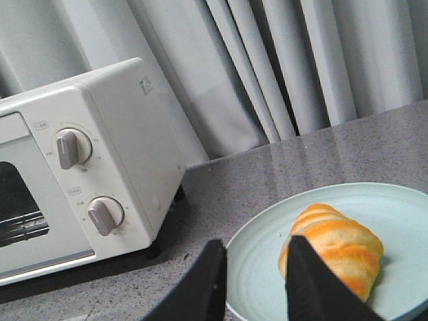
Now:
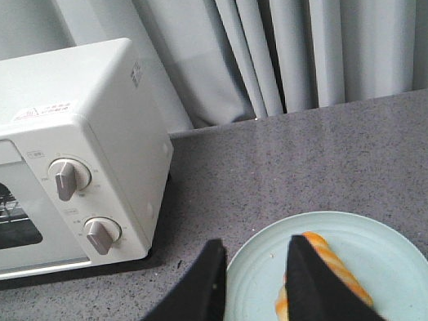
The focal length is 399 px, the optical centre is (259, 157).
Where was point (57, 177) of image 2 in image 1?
[58, 141]
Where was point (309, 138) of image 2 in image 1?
[320, 148]
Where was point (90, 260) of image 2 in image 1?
[95, 253]
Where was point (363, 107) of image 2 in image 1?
[373, 118]
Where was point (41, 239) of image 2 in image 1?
[47, 230]
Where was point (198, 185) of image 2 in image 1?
[210, 197]
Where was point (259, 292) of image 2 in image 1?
[264, 263]
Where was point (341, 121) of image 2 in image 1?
[352, 131]
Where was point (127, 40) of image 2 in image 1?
[138, 59]
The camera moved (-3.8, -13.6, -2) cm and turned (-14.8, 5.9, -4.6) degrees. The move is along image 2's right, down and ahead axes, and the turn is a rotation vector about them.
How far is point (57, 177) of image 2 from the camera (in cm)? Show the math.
In image 1: (58, 141)
Lens distortion: small
Without the rotation = (58, 141) rotated by (14.8, -5.9, 4.6) degrees = (-3, 10)
Disparity in y = 10 - 177 = -167 px
Pixels from centre = 10 - 157 = -147 px
Depth = (focal length * move down - pixels from centre * move ahead) / disparity = (399 * (-13.6) - (-147) * (-2)) / (-167) = (-5426.4 - 294) / (-167) = -5720.4 / (-167) = 34.3 cm
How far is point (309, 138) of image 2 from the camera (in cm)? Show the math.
In image 1: (320, 148)
Lens distortion: small
Without the rotation = (320, 148) rotated by (14.8, -5.9, 4.6) degrees = (285, 46)
Disparity in y = 46 - 138 = -92 px
Pixels from centre = 46 - 157 = -111 px
Depth = (focal length * move down - pixels from centre * move ahead) / disparity = (399 * (-13.6) - (-111) * (-2)) / (-92) = (-5426.4 - 222) / (-92) = -5648.4 / (-92) = 61.4 cm
